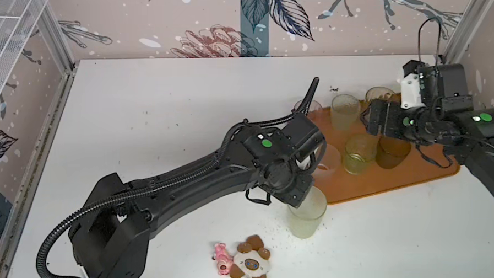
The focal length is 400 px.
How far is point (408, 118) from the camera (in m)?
0.69
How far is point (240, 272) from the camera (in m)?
0.81
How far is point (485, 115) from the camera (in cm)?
56.0
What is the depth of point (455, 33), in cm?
119.3
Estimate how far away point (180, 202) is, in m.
0.49
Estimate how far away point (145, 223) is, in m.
0.45
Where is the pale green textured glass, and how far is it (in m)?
(345, 108), 1.058 m
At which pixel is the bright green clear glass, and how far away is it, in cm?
(359, 153), 99.9 cm
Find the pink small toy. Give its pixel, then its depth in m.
(224, 260), 0.814 m
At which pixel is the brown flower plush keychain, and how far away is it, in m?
(251, 258), 0.822 m
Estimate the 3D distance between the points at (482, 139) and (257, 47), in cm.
78.4
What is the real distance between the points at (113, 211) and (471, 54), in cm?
110.4
